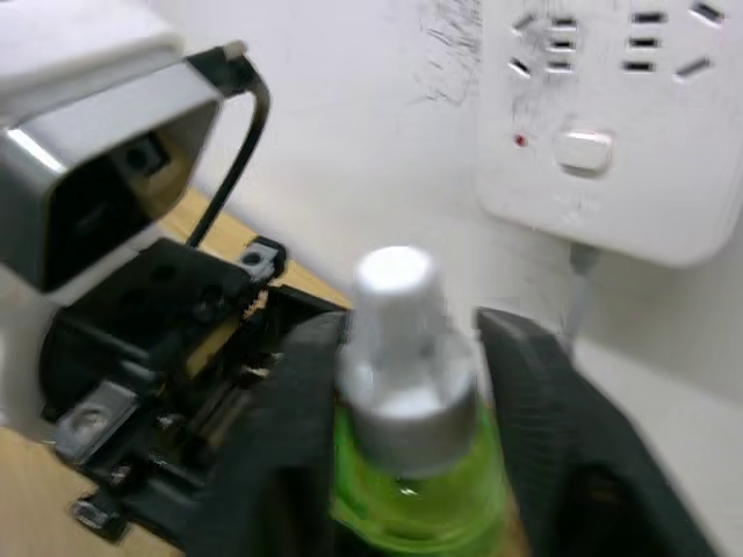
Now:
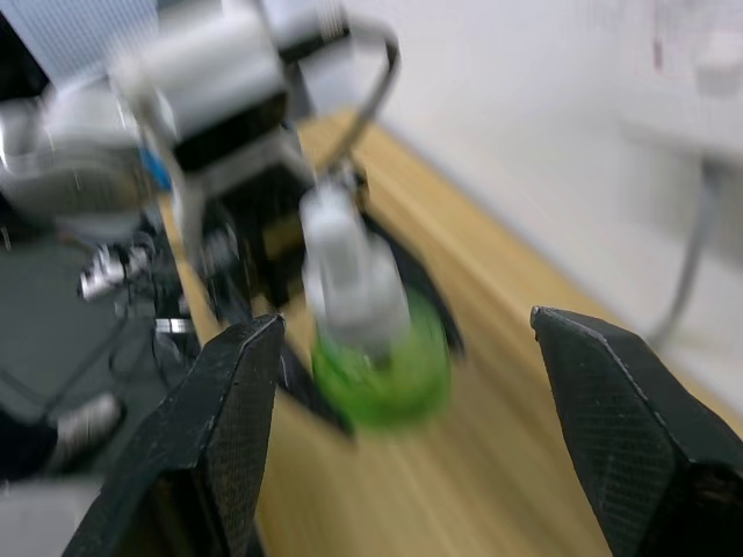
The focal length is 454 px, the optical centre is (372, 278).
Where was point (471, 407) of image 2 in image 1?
hidden
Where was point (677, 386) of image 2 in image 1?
on the gripper
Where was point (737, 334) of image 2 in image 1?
hidden
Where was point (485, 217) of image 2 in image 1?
[349, 305]
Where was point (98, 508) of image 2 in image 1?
on the gripper
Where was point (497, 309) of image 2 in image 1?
hidden
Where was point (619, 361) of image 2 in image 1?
on the gripper
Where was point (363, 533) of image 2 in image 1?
out of view
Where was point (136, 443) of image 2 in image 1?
on the gripper
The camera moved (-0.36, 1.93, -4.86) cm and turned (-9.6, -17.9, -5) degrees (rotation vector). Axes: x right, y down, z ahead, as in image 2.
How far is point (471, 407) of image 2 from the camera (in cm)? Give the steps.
In image 1: hidden, so can't triangulate
Depth: about 31.4 cm
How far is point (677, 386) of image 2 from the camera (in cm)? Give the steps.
In image 1: it moves with the camera, so can't triangulate
Depth: about 6.7 cm
